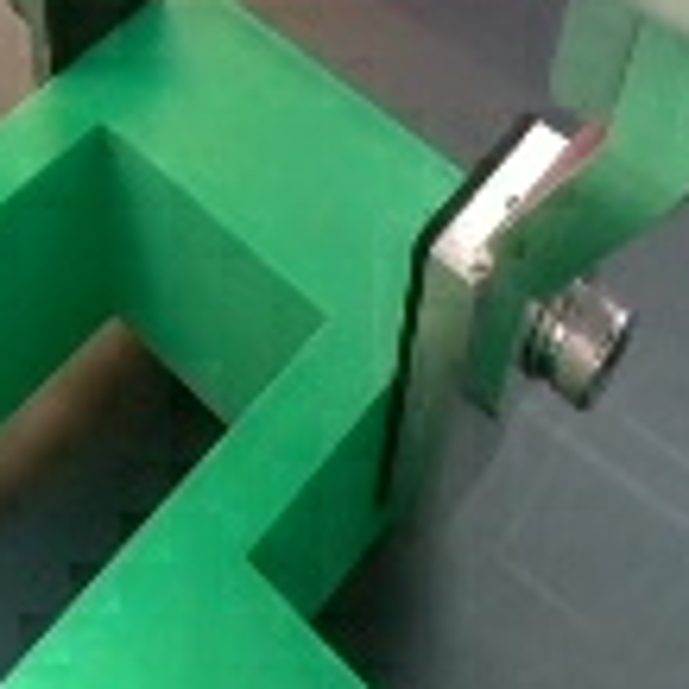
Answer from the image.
<question>Pick the farther one: the point at x=584, y=591 or the point at x=268, y=628.</question>
<answer>The point at x=584, y=591 is more distant.</answer>
<question>Looking at this photo, what's the depth of the point at x=3, y=34? Use inches.</question>
<answer>Estimated at 8.3 in.</answer>
<question>closest to cam between the point at x=306, y=338 and the point at x=173, y=635?</question>
<answer>The point at x=173, y=635 is nearer the lens.</answer>
<question>does the point at x=426, y=546 exceed 13 in in distance from the camera
True or false?</question>
<answer>False</answer>
<question>Estimate how far from the lens the point at x=470, y=603 is. Use inches.</question>
<answer>That's 6.0 in.</answer>
<question>Please give distance of the point at x=268, y=628 from the point at x=173, y=635. Use inches.</question>
<answer>Estimated: 0.4 in.</answer>
